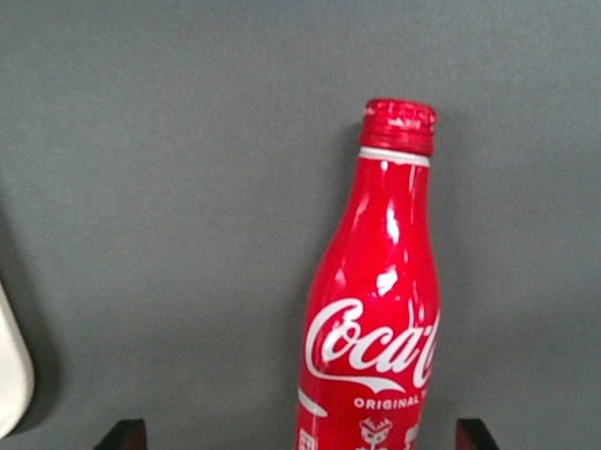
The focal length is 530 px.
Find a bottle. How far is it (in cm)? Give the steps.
Location: (371, 320)
Edges: (305, 330), (433, 348)
Apparent size = sqrt((433 - 305)^2 + (348 - 330)^2) = 129 px
True size: about 4.8 cm
Depth = focal length * true size / apparent size = 530 * 4.8 / 129 = 19.7 cm
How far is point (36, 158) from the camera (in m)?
0.225
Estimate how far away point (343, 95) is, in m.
0.222
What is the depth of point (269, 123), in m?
0.223
